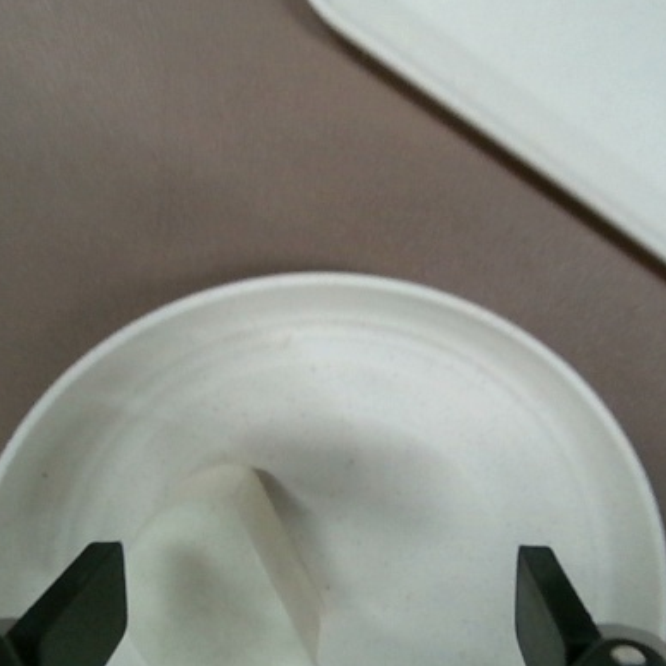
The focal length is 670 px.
distance left right from fingers to the bun @ (237,591), in cm? Answer: left by 2.1
In this picture, how far from the camera is the bun @ (237,591), in cm? Digits only. Answer: 16.5
